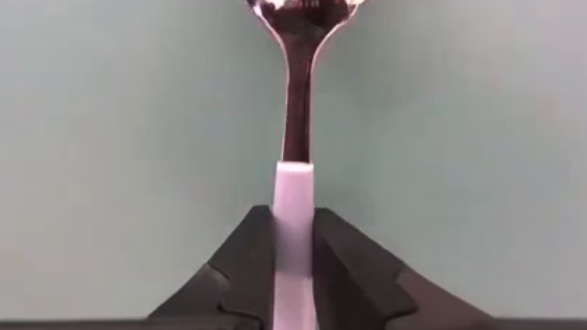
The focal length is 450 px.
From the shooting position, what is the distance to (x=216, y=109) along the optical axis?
0.111 metres

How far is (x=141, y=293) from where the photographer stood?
13.0 cm

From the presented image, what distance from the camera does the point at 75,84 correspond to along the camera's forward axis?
0.112 m

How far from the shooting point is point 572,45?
0.099m

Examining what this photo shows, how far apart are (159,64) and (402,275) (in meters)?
0.074

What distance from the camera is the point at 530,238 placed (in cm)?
11.3

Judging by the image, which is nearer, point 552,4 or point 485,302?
point 552,4

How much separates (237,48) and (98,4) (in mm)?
36

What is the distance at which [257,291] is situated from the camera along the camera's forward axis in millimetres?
67

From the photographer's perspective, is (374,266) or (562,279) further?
(562,279)

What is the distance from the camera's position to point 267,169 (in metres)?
0.114

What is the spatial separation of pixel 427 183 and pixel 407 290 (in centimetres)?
4.8

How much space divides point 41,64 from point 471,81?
0.106 meters

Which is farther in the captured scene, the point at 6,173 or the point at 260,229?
the point at 6,173

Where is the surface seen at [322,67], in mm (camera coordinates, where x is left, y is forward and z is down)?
(-6, 105, -23)

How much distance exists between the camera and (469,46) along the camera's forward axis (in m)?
0.101

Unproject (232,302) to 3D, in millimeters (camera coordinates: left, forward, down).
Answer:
(9, 62, 19)

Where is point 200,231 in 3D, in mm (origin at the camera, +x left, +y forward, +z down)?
(26, 122, 18)

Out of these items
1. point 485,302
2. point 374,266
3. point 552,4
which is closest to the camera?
point 374,266

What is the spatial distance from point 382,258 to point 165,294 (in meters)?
0.076

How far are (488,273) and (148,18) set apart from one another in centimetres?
10.4

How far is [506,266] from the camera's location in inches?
4.56

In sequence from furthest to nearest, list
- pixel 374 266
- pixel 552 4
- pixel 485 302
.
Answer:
pixel 485 302 > pixel 552 4 > pixel 374 266
